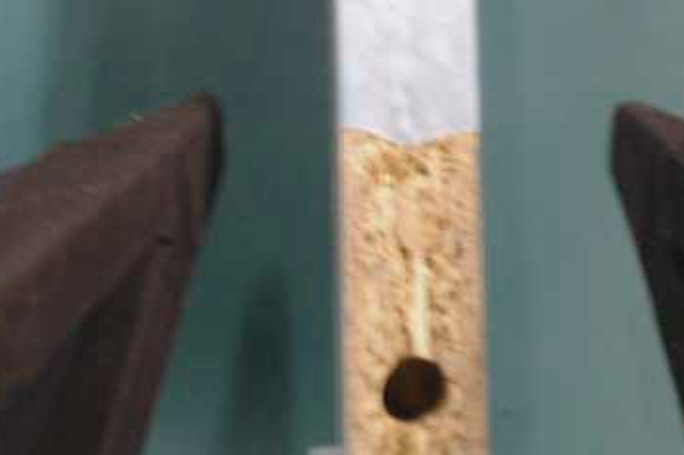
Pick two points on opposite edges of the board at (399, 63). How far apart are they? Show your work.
True size ~ 1.3 cm
Edge pixels: (336, 65), (476, 61)
Size in the image = sqrt((476 - 336)**2 + (65 - 61)**2) = 140 px
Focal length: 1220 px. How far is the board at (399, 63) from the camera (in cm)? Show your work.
Distance = focal length * true size / size in the image = 1220 * 1.3 / 140 = 11.3 cm
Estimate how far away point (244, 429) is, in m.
0.146
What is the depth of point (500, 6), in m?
0.155
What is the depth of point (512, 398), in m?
0.148
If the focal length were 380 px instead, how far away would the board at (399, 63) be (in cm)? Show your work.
Distance = focal length * true size / size in the image = 380 * 1.3 / 140 = 3.5 cm
